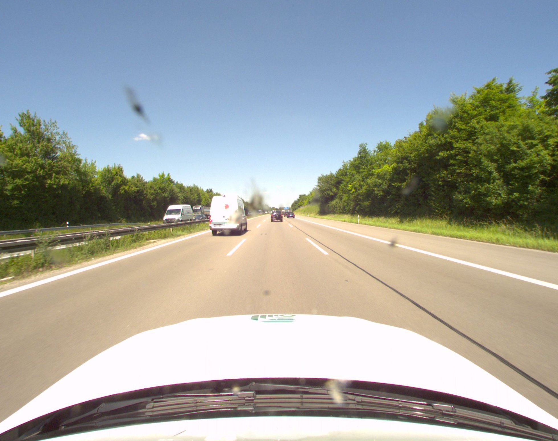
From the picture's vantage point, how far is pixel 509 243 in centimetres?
1249

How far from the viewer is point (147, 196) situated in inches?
2532

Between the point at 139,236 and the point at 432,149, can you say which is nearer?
the point at 139,236

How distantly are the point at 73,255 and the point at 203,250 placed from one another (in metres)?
4.65

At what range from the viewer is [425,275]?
650cm

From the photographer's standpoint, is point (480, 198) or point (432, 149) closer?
point (480, 198)

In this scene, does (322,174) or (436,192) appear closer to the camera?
(436,192)

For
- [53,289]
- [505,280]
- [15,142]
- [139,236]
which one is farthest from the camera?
[15,142]

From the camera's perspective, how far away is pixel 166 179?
75.0 metres

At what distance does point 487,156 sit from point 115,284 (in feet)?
66.2

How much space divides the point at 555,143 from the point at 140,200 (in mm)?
63595

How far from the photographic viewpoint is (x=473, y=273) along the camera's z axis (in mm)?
6775

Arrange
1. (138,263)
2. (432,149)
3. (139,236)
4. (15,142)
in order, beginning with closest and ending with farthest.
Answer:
(138,263)
(139,236)
(432,149)
(15,142)

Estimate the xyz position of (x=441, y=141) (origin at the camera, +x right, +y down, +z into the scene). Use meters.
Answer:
(12.41, -5.98, 21.35)

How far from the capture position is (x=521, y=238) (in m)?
12.3

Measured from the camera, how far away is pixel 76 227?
34.4 metres

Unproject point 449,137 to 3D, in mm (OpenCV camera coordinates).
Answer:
(12742, -6162, 20919)

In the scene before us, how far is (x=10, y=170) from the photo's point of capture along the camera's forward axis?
29.7 m

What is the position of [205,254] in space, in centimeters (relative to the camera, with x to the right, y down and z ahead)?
(-264, 120, 982)

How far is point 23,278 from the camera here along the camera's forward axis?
6531mm

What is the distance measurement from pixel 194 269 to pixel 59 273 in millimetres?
3459

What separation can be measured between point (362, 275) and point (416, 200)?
77.9 ft

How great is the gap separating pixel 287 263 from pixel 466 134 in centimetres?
1891
